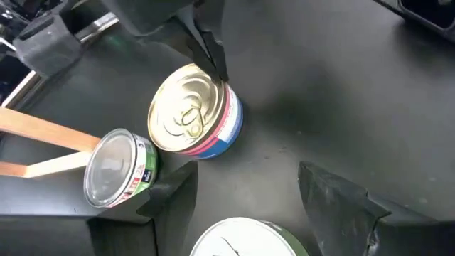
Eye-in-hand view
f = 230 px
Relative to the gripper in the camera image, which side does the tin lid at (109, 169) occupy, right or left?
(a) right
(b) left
b
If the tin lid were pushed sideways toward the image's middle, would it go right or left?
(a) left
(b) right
b
